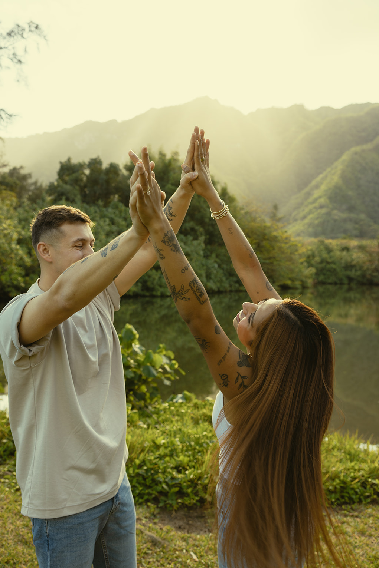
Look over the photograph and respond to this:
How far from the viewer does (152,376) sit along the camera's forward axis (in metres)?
4.75

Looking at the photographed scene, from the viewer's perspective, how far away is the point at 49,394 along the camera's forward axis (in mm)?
1333

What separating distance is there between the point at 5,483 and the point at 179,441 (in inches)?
65.2

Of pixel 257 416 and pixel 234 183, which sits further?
pixel 234 183

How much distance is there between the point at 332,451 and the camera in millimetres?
3992

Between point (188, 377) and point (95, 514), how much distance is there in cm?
650

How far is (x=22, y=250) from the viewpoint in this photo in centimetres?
1479

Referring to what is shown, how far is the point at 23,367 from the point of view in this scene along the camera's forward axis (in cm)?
129

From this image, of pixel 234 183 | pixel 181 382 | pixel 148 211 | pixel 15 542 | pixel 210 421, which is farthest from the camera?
pixel 234 183

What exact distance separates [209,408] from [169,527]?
2.42 meters

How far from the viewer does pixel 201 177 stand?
1.83 m

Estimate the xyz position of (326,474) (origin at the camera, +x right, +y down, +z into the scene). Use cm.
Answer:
(131, 181, 343)

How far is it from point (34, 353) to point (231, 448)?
2.51 feet

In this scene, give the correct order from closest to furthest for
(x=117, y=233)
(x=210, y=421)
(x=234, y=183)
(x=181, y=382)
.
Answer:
(x=210, y=421), (x=181, y=382), (x=117, y=233), (x=234, y=183)

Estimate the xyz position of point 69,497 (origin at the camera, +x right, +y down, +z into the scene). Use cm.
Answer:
(-44, 79, 132)

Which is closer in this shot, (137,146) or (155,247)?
(155,247)

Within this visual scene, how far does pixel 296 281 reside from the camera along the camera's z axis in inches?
1014

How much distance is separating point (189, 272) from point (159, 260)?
0.11 meters

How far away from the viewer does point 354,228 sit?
55.3 m

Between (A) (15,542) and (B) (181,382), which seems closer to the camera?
(A) (15,542)

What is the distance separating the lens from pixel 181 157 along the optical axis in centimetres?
3347

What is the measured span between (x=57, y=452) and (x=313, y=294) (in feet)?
80.4

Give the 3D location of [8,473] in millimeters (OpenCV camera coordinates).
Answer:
(-1742, 1821, 3450)
